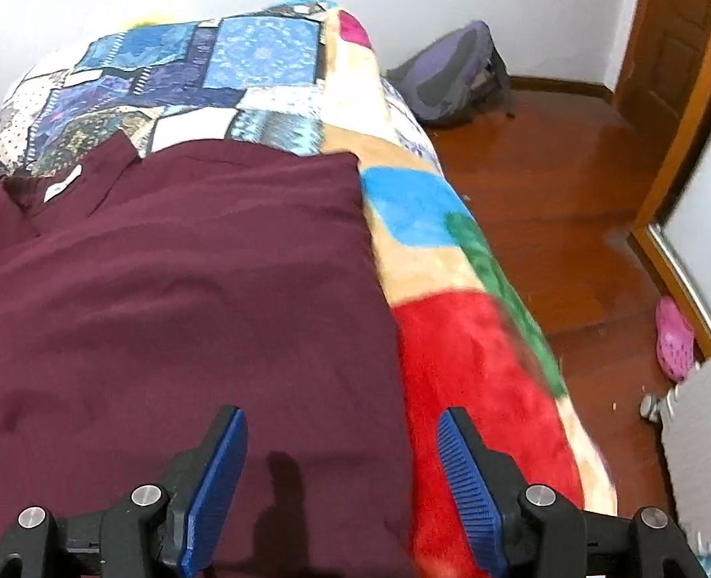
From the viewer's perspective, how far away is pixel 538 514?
0.210 feet

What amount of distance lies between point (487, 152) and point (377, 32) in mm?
660

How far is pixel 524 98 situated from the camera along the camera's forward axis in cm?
161.7

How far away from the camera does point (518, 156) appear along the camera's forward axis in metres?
1.318

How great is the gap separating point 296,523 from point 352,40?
0.829 m

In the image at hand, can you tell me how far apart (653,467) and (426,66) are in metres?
1.408

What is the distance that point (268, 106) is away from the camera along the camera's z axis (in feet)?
1.848

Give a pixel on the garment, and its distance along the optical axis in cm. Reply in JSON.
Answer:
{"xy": [167, 301], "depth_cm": 19.0}

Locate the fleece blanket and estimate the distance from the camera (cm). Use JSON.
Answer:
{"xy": [484, 354], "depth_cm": 21.3}

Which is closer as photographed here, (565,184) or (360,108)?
(360,108)

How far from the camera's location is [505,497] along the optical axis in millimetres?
71

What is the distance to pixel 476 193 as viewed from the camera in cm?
118.6

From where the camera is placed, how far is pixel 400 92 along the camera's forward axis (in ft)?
4.543

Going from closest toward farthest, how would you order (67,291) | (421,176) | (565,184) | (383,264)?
(67,291), (383,264), (421,176), (565,184)

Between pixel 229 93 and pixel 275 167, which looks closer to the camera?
pixel 275 167

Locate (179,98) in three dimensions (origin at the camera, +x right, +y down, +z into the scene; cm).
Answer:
(-28.5, -31.9, 57.8)

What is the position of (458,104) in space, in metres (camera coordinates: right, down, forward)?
(0.373, -0.668, 1.340)

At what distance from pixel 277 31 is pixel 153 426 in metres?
0.760

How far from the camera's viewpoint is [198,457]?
0.083 metres
